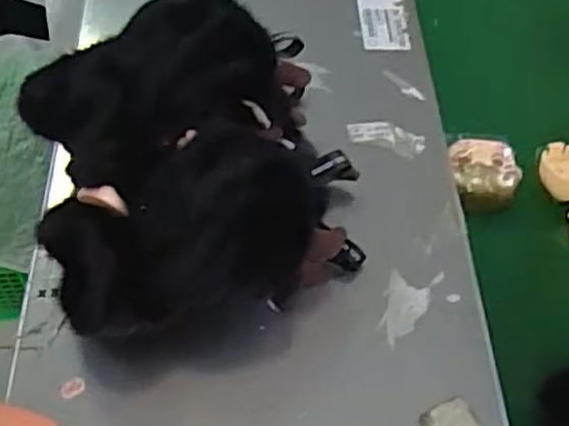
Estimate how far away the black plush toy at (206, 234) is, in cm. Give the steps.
Edges: (57, 296), (320, 183)
Actual size ~ 13.9 cm
Size in the image = sqrt((320 - 57)**2 + (296 - 183)**2) = 286 px
Focal length ~ 700 px
Distance from the camera = focal length * actual size / size in the image = 700 * 13.9 / 286 = 34.0 cm
